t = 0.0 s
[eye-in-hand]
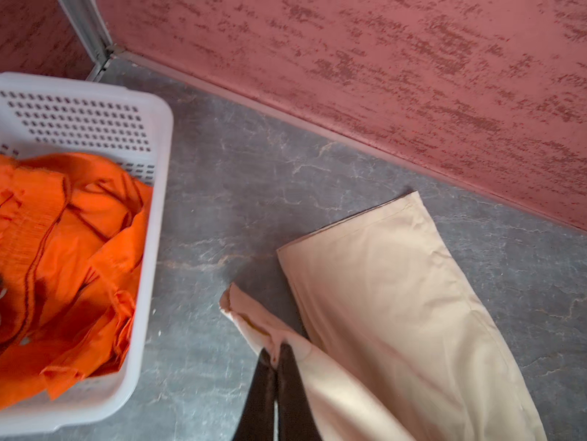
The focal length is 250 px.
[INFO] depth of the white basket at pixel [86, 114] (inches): 12.6
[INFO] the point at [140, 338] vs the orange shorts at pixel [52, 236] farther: orange shorts at pixel [52, 236]
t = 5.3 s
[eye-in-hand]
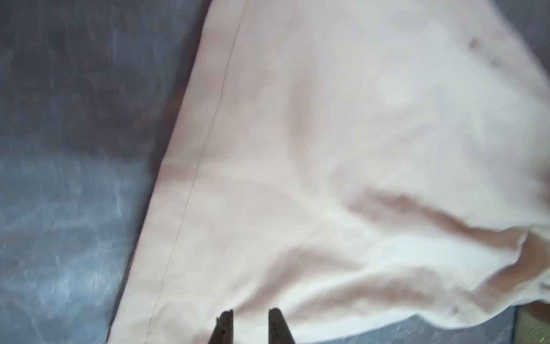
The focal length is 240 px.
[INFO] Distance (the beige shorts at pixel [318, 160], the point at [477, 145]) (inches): 6.7
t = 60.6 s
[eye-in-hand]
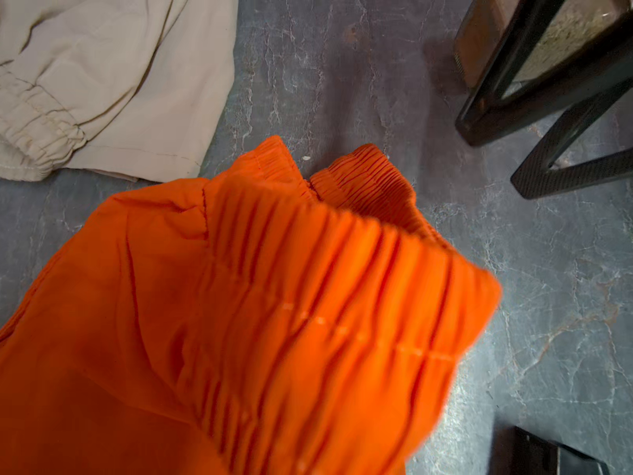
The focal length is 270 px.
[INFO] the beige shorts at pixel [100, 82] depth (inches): 7.9
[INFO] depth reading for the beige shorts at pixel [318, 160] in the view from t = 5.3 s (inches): 7.4
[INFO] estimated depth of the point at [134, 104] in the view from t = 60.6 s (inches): 8.6
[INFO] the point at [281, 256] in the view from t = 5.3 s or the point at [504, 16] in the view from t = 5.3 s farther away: point at [504, 16] in the view from t = 5.3 s
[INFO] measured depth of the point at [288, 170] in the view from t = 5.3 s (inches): 7.0
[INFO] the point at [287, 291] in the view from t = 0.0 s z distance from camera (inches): 15.6
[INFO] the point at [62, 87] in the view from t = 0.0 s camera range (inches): 11.4
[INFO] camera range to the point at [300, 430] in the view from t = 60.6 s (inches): 2.4
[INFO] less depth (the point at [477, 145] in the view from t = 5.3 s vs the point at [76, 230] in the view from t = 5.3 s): point at [76, 230] in the view from t = 5.3 s
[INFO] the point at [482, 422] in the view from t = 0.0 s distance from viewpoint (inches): 15.8
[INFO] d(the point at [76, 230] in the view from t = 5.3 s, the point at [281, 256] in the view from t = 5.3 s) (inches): 5.5
